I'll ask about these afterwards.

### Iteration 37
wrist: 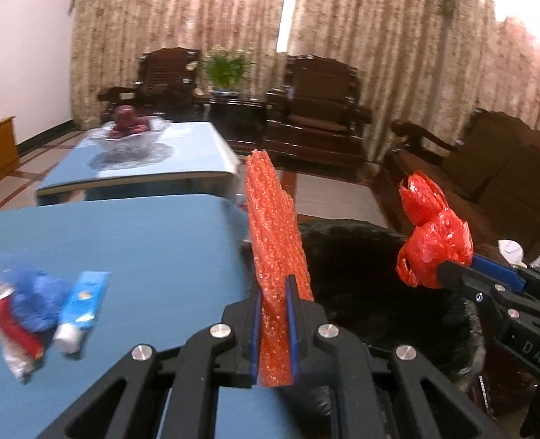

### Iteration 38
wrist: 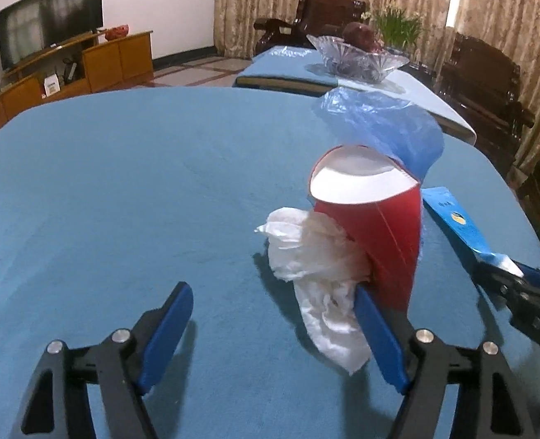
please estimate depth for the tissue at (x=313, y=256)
About 12.3 centimetres
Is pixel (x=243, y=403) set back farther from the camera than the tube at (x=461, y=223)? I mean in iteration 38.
No
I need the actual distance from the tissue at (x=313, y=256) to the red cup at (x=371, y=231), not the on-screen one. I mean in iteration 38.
About 3.4 centimetres
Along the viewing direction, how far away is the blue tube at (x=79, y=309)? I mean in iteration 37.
About 23.3 centimetres
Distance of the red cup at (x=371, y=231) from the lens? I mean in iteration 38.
About 9.8 centimetres
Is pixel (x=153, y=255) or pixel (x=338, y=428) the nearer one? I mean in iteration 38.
Pixel (x=338, y=428)
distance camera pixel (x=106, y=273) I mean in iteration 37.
About 29.3 centimetres
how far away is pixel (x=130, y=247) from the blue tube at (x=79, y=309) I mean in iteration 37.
About 13.2 centimetres
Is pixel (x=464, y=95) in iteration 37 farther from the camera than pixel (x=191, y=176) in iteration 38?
Yes
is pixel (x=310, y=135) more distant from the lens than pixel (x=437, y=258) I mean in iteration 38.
Yes
